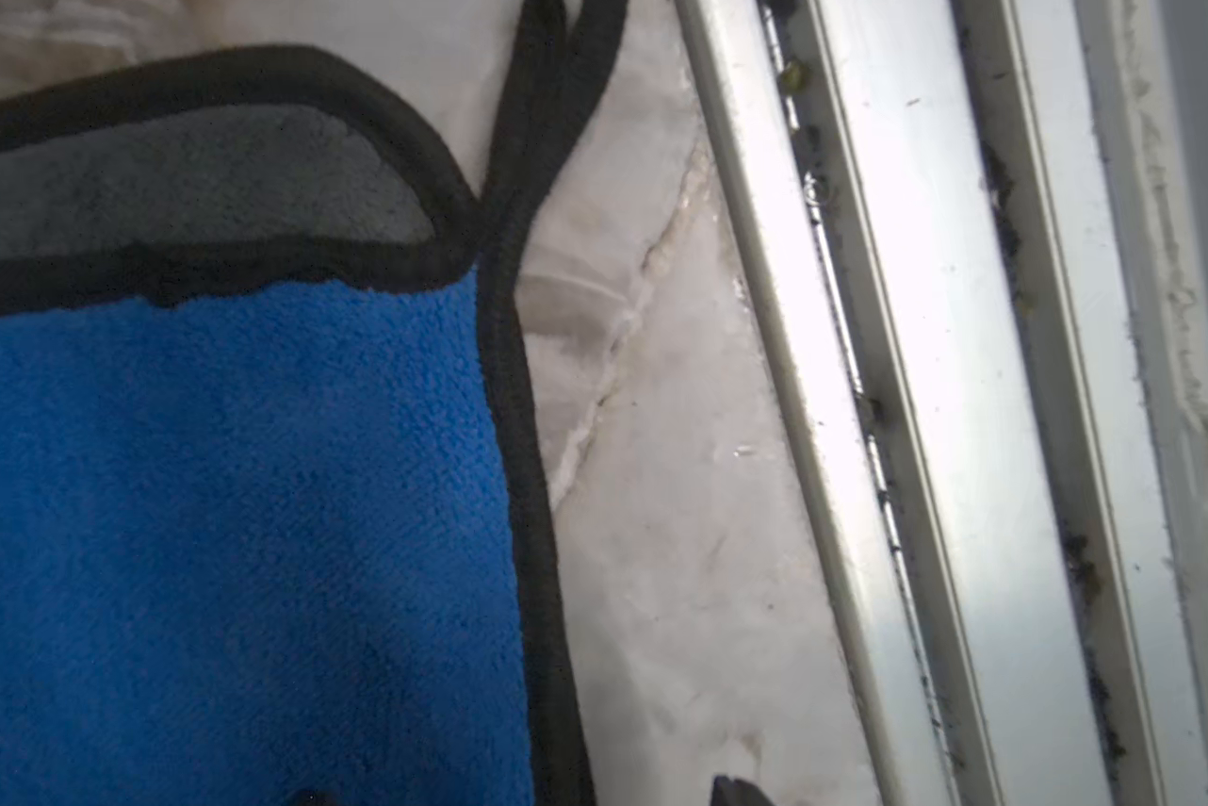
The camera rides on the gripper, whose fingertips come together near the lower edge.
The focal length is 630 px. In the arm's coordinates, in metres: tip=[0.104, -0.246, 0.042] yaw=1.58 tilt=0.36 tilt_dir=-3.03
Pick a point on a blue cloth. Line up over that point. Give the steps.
Blue cloth: at (65, 582)
Spot straight below the gripper: (538, 708)
Gap right in the picture ≈ -0.089 m
Gap up in the picture ≈ 0.024 m
Picture right, in the arm's axes = (cos(yaw), sin(yaw)) = (cos(1.58), sin(1.58)) = (-0.009, 1.000)
Picture up, in the arm's axes = (-sin(yaw), cos(yaw)) = (-1.000, -0.009)
Move = gap right · picture right + gap up · picture up = -0.089 · (-0.009, 1.000) + 0.024 · (-1.000, -0.009) = (-0.023, -0.089) m
New position = tip + move = (0.104, -0.246) + (-0.023, -0.089) = (0.081, -0.335) m
Length of the move = √((-0.023)² + (-0.089)²) = 0.092 m
Already lined up (within 0.02 m)? 0.092 ≥ 0.02, so no
